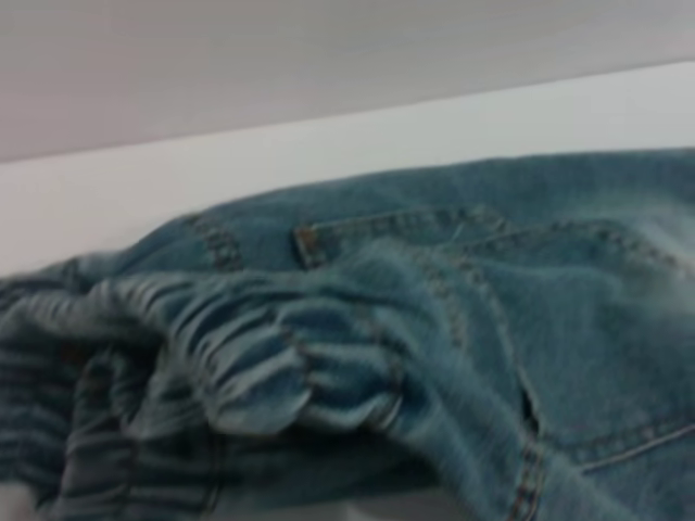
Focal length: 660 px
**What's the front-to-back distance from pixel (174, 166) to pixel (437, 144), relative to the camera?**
54 mm.

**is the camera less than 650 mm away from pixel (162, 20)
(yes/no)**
Yes.

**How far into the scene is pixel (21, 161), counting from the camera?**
301 mm.

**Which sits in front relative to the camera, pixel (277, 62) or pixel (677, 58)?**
Pixel (277, 62).

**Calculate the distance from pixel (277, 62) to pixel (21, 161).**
128 mm.

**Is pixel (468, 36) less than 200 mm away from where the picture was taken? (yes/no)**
No.

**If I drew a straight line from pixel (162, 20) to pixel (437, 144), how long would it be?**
161 mm.

